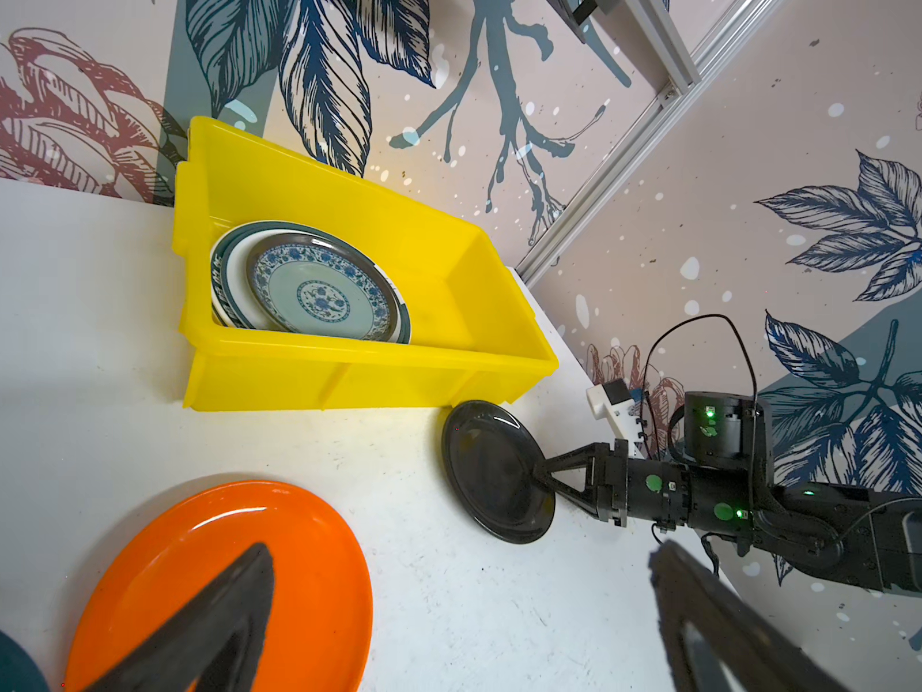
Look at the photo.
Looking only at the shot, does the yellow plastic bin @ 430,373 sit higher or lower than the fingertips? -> The yellow plastic bin @ 430,373 is higher in the shot.
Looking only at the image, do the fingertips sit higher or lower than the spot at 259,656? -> In the image, the fingertips appear higher than the spot at 259,656.
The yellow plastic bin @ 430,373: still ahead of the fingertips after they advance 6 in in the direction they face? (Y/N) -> Y
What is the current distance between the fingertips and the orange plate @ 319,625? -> 0.216 m away.
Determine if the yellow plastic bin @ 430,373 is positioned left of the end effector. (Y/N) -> Y
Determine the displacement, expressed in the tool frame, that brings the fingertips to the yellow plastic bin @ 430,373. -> Move 0.027 m to the left, 0.101 m down and 0.244 m forward.
